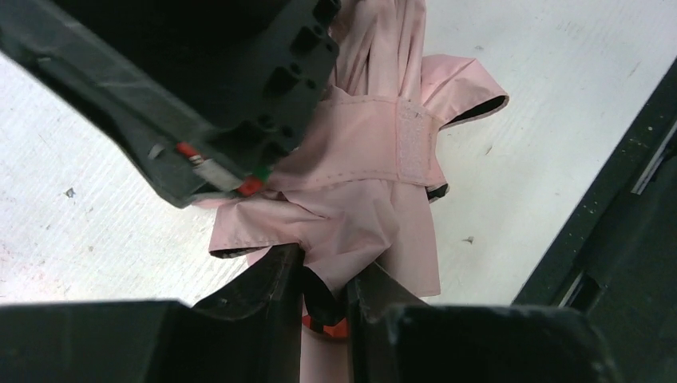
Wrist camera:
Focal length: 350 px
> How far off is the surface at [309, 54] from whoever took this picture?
Roughly 9.1 cm.
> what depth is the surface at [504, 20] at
Estimated at 19.2 cm.
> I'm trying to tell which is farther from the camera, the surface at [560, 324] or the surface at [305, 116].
My answer is the surface at [305, 116].
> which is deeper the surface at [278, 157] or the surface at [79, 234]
The surface at [79, 234].
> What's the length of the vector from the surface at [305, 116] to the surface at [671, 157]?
Looks like 22.5 cm.
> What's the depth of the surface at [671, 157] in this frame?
Maybe 19.3 cm.
